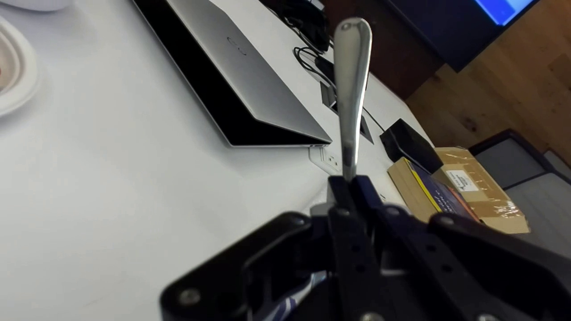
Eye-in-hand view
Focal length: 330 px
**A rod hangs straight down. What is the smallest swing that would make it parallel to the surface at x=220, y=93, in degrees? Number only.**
1

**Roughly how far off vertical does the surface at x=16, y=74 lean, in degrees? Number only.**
54

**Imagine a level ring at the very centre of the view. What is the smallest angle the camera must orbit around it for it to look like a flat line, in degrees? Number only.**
26

